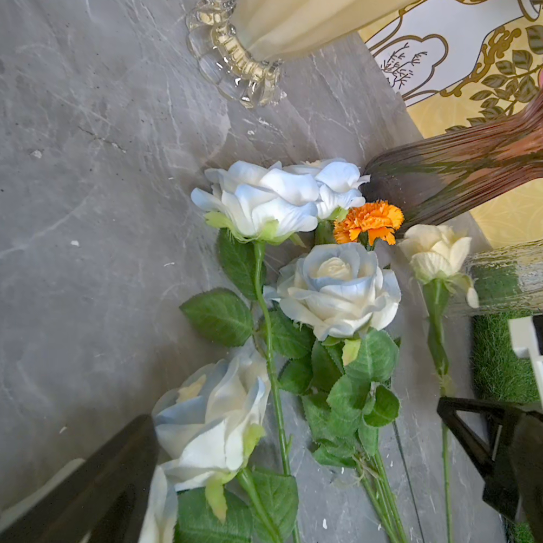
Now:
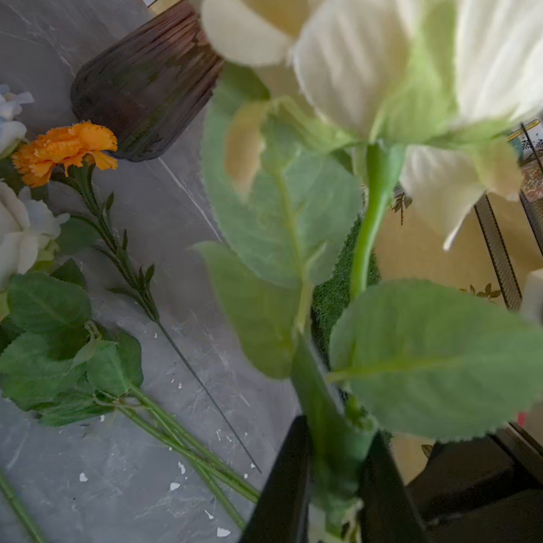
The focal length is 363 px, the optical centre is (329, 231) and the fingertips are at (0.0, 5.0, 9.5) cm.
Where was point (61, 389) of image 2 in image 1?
[345, 434]
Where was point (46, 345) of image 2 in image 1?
[351, 390]
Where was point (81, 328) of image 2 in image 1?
[370, 385]
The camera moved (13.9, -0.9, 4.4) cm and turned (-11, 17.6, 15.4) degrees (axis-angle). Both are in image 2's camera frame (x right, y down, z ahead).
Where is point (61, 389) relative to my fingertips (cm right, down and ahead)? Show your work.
Same point in image 1: (345, 434)
Lens distortion: small
Corrected for the turn = (345, 434) rotated by (11, -17.6, -15.4) degrees = (277, 357)
Disparity in x = 277 - 61 = 216 px
Pixels from centre = 277 - 329 = -52 px
Depth = (focal length × move right - pixels from centre × move ahead) / disparity = (363 × 13.9 - (-52) × 4.4) / 216 = (5045.7 - (-228.8)) / 216 = 5274.5 / 216 = 24.4 cm
Right of the camera ≈ -18.1 cm
Down from the camera ≈ 10.0 cm
Offset = (right, down, depth) - fingertips = (-18.1, 10.0, 24.4) - (0.0, 5.0, 9.5) = (-18.1, 5.0, 14.9) cm
Between the fingers? no
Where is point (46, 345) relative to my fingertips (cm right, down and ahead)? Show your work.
Same point in image 1: (351, 390)
Lens distortion: small
Corrected for the turn = (351, 390) rotated by (11, -17.6, -15.4) degrees = (272, 318)
Disparity in x = 272 - 46 = 226 px
Pixels from centre = 272 - 329 = -57 px
Depth = (focal length × move right - pixels from centre × move ahead) / disparity = (363 × 13.9 - (-57) × 4.4) / 226 = (5045.7 - (-250.8)) / 226 = 5296.5 / 226 = 23.4 cm
Right of the camera ≈ -18.3 cm
Down from the camera ≈ 6.9 cm
Offset = (right, down, depth) - fingertips = (-18.3, 6.9, 23.4) - (0.0, 5.0, 9.5) = (-18.3, 1.9, 13.9) cm
Between the fingers? no
